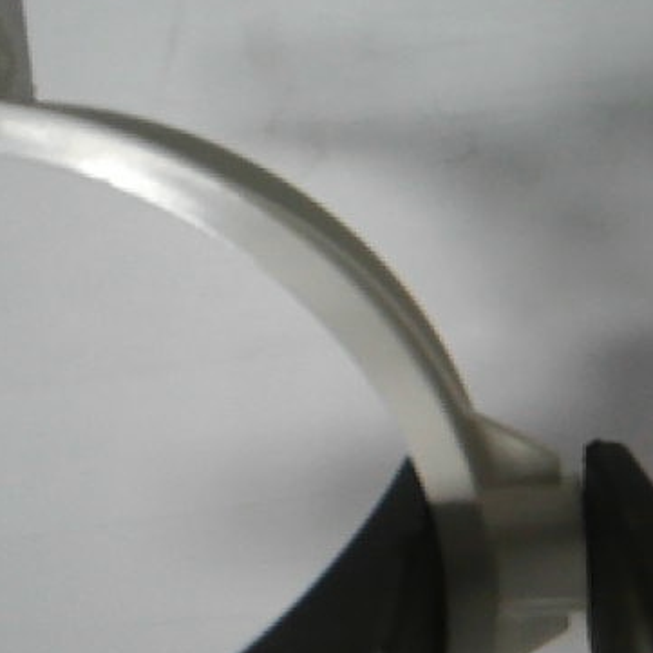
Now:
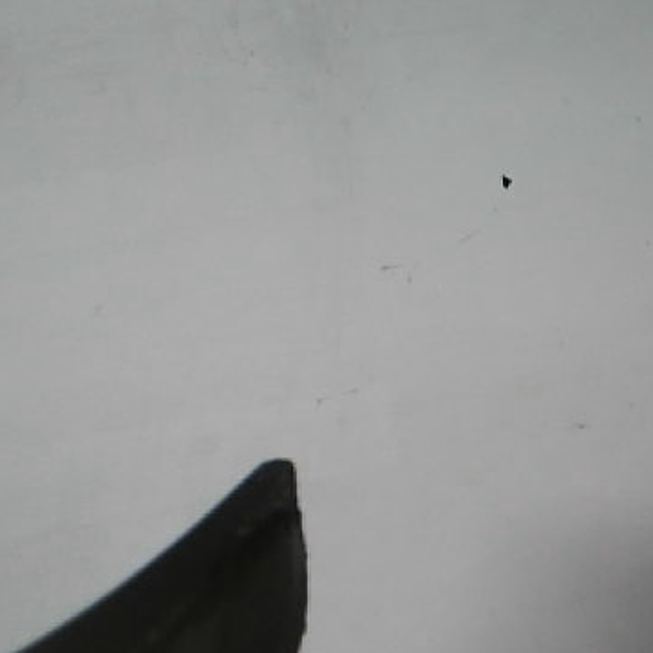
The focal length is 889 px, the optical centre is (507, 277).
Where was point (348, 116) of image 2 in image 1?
out of view
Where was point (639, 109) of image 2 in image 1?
out of view
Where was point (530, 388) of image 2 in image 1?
out of view
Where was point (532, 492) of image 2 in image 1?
out of view
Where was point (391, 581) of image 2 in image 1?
out of view
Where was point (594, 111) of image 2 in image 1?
out of view
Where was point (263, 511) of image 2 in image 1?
on the gripper
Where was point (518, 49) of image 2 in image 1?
out of view
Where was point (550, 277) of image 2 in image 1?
out of view
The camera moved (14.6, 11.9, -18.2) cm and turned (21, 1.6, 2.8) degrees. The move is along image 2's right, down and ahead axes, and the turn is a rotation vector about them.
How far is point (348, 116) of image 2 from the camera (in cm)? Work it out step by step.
Same point in image 1: out of view, so can't triangulate
Estimated depth ≈ 35.9 cm
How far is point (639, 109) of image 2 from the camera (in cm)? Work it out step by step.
Same point in image 1: out of view, so can't triangulate
Estimated depth ≈ 36.3 cm
